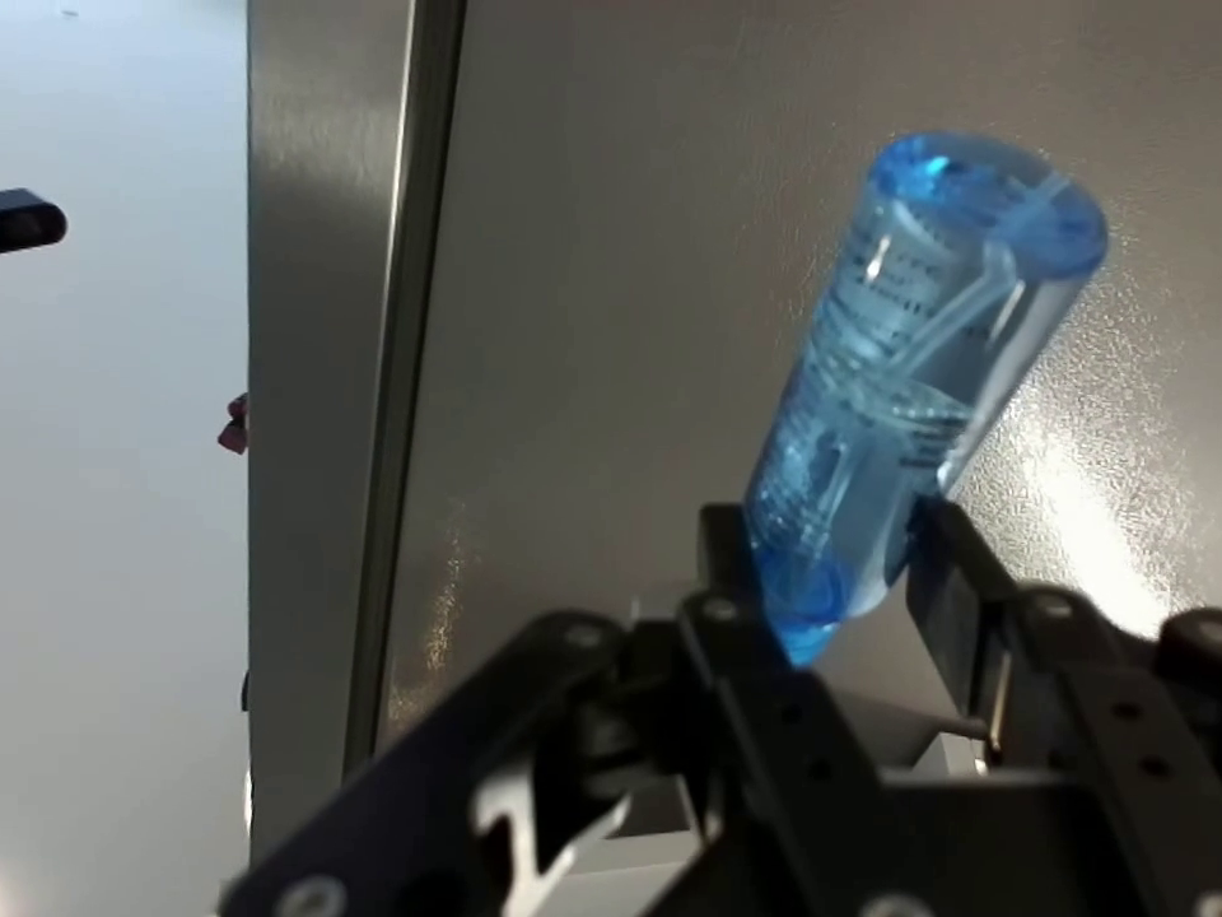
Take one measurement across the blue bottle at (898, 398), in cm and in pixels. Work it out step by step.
Physical span ~ 3.1 cm
Edge pixels: (806, 338), (976, 449)
Span in pixels = sqrt((976 - 806)**2 + (449 - 338)**2) = 203 px
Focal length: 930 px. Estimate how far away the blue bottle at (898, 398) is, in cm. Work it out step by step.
Distance = focal length * physical span / span in pixels = 930 * 3.1 / 203 = 14.2 cm
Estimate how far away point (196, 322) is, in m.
2.520
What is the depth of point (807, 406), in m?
0.149
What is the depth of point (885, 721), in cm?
57.5
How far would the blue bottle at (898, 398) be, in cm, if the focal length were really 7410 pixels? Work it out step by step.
Distance = focal length * physical span / span in pixels = 7410 * 3.1 / 203 = 113.2 cm
